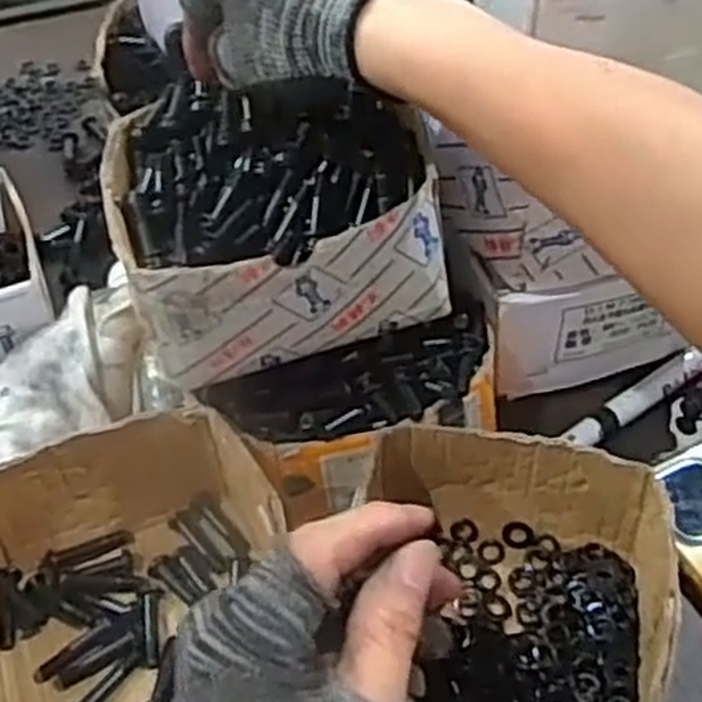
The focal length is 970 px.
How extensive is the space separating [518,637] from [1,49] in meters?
0.649

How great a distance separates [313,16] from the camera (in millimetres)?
361

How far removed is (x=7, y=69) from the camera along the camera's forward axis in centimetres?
81.2

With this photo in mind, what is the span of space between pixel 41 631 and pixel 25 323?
176 millimetres

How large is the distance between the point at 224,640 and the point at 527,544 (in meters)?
0.235

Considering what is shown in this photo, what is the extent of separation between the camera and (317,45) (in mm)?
362

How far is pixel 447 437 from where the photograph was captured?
0.459 metres

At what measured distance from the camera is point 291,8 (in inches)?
14.52

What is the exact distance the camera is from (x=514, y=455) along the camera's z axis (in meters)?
0.465

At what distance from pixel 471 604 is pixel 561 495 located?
0.224ft

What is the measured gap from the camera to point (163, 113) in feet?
1.632

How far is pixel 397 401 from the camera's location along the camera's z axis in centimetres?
47.6

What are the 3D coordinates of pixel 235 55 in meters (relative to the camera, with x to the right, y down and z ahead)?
(-0.047, -0.123, 0.405)

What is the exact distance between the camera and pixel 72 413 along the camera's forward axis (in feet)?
1.736

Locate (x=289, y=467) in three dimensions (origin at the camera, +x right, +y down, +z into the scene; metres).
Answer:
(-0.029, 0.056, 0.475)

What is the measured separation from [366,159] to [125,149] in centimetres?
12.3

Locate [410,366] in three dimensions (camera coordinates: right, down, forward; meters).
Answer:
(0.030, 0.008, 0.482)

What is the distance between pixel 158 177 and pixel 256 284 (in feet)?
0.318
